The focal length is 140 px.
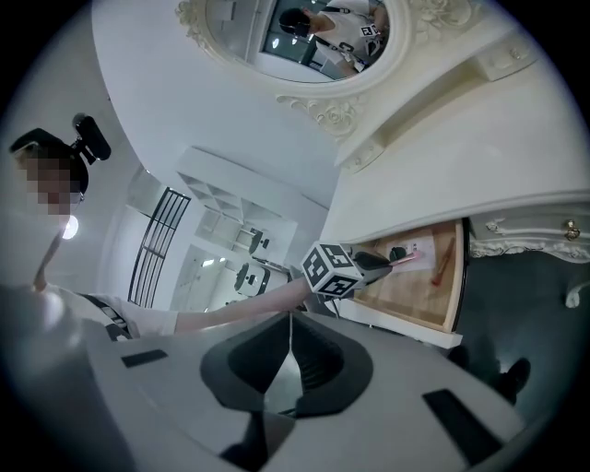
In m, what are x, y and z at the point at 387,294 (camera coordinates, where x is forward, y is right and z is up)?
(0.338, 0.271, -0.149)

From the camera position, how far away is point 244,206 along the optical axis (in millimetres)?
1285

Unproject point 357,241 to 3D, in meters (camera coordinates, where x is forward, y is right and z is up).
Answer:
(0.375, 0.184, 0.001)

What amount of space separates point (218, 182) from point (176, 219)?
2931 millimetres

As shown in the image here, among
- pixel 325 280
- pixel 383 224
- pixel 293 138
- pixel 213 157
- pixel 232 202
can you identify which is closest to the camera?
pixel 325 280

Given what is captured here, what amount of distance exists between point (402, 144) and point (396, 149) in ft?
0.08

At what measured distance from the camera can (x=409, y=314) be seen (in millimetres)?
254

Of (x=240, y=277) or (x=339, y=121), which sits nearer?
(x=339, y=121)

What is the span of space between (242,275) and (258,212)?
1.11 meters

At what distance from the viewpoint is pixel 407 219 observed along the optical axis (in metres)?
0.23

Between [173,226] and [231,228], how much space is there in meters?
1.48

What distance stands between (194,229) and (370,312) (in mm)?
3430

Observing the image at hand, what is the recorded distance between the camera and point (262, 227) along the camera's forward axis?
1728mm

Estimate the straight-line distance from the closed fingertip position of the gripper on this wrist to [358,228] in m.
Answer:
0.35

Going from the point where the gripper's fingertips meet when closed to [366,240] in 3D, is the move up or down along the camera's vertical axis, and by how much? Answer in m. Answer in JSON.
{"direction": "up", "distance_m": 0.059}

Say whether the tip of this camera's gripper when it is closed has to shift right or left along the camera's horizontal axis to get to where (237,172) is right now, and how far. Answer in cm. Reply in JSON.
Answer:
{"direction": "left", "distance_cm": 43.2}

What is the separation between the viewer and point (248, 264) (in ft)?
7.60

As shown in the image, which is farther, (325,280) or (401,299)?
(401,299)

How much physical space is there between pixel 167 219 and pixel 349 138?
4045mm

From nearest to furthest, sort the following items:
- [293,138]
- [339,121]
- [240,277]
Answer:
[339,121]
[293,138]
[240,277]

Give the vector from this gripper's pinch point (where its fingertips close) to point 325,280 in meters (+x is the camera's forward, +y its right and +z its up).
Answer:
(0.102, 0.059, -0.007)

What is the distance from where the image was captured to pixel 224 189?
0.97m

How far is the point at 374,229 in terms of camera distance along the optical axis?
31.4 centimetres

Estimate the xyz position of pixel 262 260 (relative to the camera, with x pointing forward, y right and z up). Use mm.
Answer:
(2500, -550, -333)

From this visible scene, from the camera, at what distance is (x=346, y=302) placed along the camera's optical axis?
1.288ft

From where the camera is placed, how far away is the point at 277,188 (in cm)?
108.6
